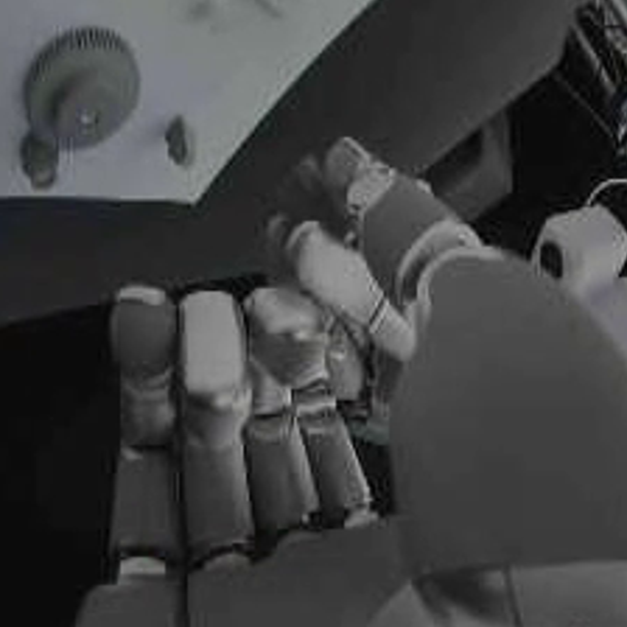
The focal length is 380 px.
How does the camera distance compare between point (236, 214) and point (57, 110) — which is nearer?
point (57, 110)

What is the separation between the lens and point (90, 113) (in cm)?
16.1

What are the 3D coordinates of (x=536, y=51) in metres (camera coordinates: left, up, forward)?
(-0.321, 0.317, 0.443)

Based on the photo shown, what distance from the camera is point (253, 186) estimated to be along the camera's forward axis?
0.380 m

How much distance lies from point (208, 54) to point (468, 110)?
470mm

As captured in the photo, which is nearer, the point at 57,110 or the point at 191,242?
the point at 57,110

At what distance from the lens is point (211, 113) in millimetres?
249

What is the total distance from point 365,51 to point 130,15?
0.643 ft

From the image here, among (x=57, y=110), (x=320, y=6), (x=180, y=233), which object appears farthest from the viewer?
(x=180, y=233)

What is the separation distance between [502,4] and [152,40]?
0.332 metres

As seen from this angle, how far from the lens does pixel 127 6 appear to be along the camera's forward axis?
0.146 meters

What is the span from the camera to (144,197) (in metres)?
0.281

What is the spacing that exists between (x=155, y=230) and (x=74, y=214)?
0.320 feet

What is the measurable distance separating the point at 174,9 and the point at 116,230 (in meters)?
0.176

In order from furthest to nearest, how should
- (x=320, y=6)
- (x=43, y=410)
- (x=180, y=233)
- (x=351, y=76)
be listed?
(x=43, y=410) > (x=180, y=233) > (x=351, y=76) > (x=320, y=6)

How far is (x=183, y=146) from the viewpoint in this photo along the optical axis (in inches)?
9.10

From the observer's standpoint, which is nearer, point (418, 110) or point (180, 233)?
point (180, 233)

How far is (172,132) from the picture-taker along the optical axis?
0.234 meters

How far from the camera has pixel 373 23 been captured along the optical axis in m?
0.254

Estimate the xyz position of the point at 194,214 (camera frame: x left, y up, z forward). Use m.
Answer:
(0.117, 0.076, 0.357)

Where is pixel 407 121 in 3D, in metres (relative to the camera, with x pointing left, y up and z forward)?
(-0.117, 0.200, 0.453)

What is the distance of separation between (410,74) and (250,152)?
7.00 inches

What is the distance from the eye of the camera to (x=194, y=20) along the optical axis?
6.91 inches
